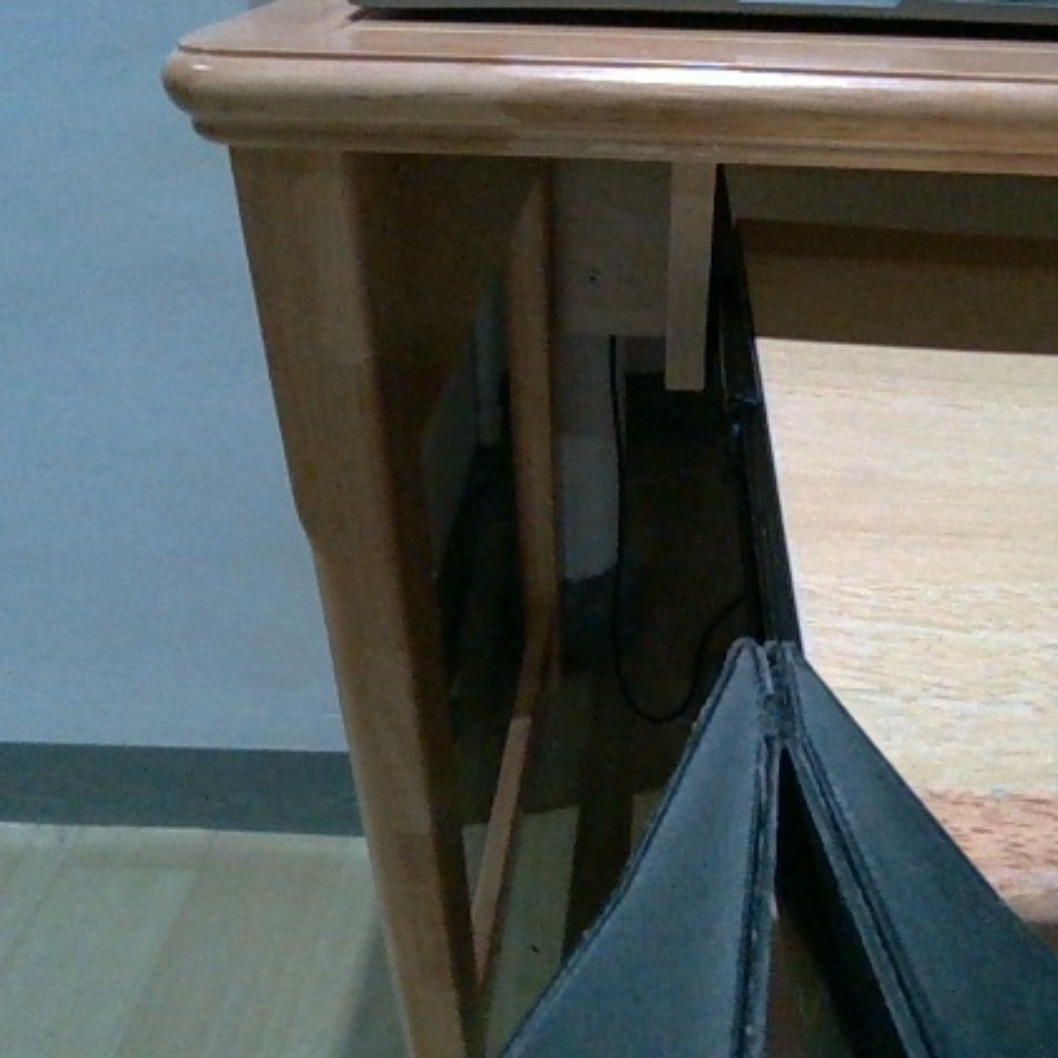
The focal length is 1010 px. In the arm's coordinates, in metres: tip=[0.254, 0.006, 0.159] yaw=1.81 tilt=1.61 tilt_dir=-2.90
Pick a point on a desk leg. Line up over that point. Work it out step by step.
Desk leg: at (348, 559)
Spot straight below the gripper: (722, 1046)
Error right in the image ≈ -0.122 m
Error up in the image ≈ 0.234 m
Image right, in the arm's axes = (cos(yaw), sin(yaw)) = (cos(1.81), sin(1.81)) = (-0.237, 0.972)
Image up, in the arm's axes = (-sin(yaw), cos(yaw)) = (-0.972, -0.237)
Move = error right × image right + error up × image up = -0.122 × (-0.237, 0.972) + 0.234 × (-0.972, -0.237) = (-0.199, -0.174) m
Goal = tip + move = (0.254, 0.006) + (-0.199, -0.174) = (0.055, -0.168) m
Distance to move = √((-0.199)² + (-0.174)²) = 0.264 m
Lined up before the move (within 0.02 m)? 0.264 ≥ 0.02, so no
